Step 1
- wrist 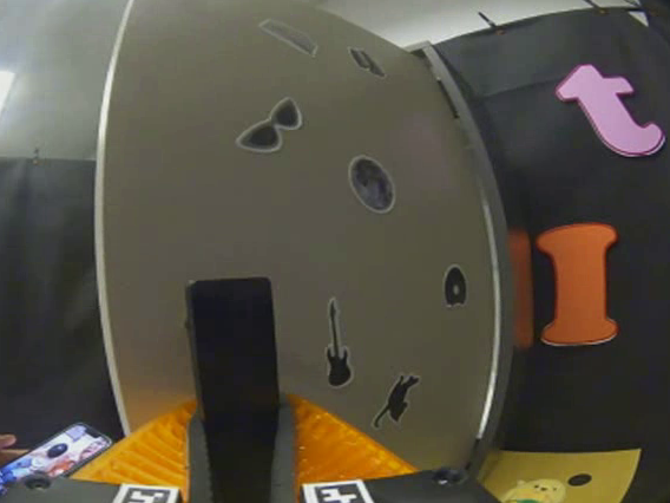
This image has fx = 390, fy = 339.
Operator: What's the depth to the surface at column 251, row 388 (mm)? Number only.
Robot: 119
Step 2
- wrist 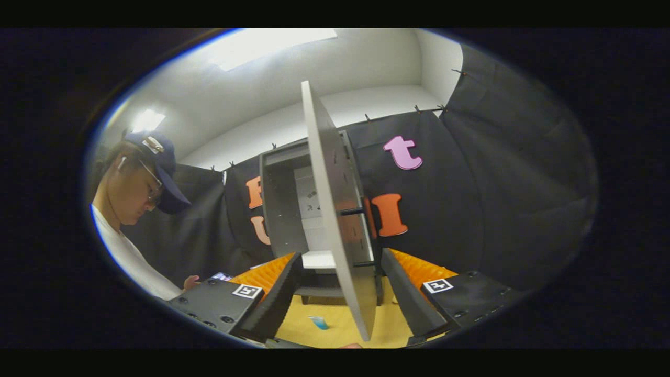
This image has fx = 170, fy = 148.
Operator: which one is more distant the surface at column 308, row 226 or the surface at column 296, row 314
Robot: surface at column 308, row 226
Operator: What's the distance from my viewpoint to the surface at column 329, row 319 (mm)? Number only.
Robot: 539
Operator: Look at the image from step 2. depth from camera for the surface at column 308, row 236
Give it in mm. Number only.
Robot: 962
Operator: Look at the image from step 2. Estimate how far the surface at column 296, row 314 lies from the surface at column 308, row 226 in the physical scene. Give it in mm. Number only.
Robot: 570
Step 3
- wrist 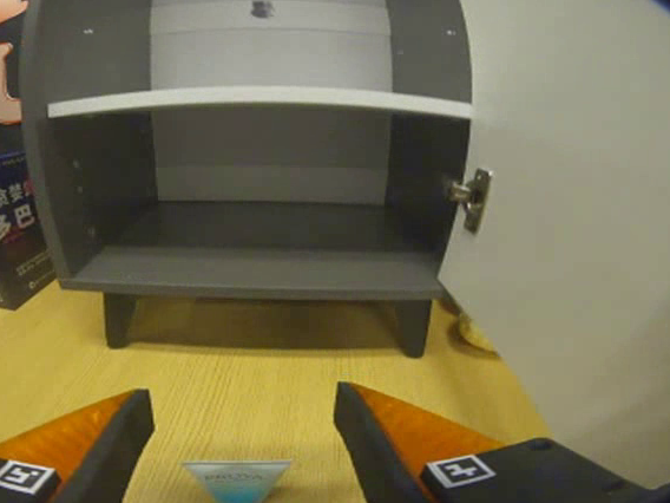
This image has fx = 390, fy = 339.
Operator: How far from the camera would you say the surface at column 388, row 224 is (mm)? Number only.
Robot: 547
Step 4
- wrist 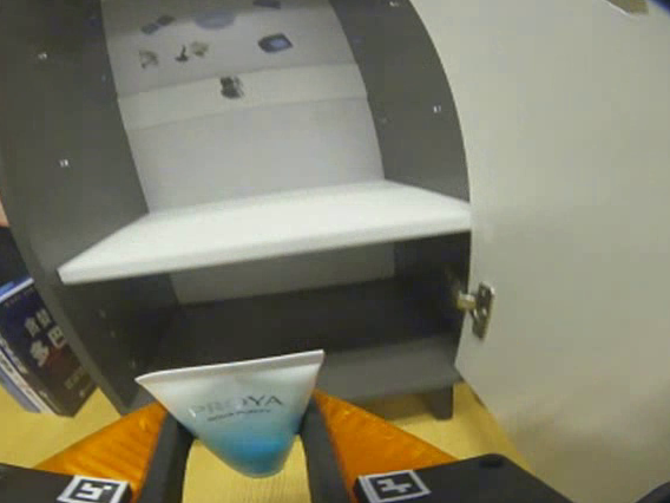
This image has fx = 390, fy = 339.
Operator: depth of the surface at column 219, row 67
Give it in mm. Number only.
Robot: 534
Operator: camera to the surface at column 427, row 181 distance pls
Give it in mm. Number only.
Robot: 480
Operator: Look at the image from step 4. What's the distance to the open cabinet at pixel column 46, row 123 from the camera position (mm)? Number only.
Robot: 313
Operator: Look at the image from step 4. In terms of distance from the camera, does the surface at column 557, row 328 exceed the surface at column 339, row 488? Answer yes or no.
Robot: yes
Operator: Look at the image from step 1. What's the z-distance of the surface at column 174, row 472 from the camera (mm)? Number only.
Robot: 81
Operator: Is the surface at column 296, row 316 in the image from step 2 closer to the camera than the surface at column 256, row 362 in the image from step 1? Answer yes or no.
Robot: no
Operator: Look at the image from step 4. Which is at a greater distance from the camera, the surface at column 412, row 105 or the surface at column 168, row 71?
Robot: surface at column 168, row 71
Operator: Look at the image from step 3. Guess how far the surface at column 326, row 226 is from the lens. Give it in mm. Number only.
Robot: 514
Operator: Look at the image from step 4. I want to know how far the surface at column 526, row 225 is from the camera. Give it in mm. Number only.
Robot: 279
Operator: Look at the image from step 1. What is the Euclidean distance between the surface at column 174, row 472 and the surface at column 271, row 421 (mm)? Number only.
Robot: 45
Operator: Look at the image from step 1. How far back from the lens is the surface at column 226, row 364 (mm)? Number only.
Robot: 115
